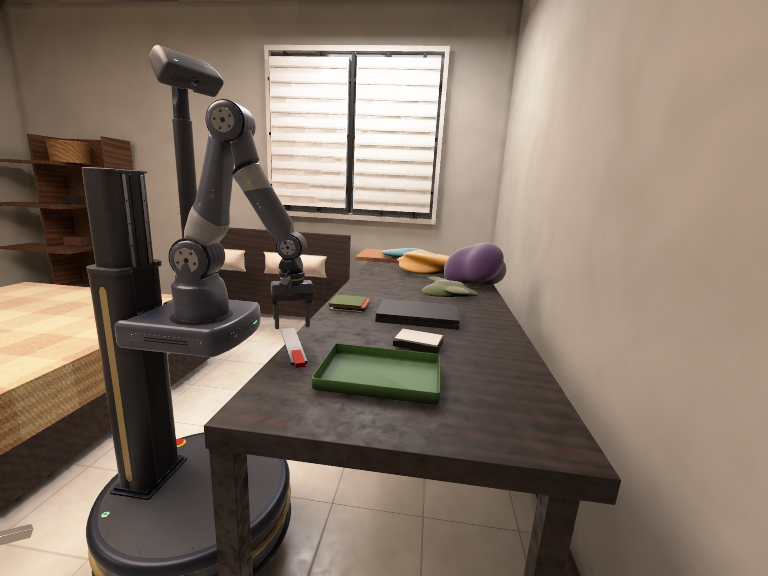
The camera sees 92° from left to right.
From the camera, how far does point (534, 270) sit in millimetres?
1982

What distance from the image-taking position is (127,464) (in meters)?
1.141

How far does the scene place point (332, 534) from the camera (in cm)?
135.5

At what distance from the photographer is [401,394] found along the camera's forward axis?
2.594 ft

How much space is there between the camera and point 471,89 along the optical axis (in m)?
3.079

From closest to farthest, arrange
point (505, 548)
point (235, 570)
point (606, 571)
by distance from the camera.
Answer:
point (235, 570), point (606, 571), point (505, 548)

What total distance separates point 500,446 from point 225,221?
0.857 metres

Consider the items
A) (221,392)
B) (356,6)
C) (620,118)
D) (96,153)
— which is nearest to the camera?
(620,118)

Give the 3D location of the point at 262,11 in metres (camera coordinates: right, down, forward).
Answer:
(-1.020, -2.322, 3.143)

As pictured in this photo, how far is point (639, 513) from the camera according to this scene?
2.984 ft

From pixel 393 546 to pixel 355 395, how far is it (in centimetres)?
85.6

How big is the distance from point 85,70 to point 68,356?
3275 millimetres

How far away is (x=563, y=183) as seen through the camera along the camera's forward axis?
1.641 meters

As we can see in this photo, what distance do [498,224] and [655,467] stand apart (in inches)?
99.32

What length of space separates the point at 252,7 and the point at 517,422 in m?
3.814

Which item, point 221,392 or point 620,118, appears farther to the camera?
point 221,392

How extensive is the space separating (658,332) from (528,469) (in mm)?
534

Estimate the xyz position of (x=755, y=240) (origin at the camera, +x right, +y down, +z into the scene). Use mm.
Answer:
(641, -82, 646)

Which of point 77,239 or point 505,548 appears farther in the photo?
point 77,239

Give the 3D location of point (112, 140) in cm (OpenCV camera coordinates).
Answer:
(-241.1, -131.0, 332.4)

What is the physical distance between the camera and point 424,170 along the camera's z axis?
3166 millimetres

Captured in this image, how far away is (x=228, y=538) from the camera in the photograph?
756mm

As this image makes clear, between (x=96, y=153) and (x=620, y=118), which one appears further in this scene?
(x=96, y=153)
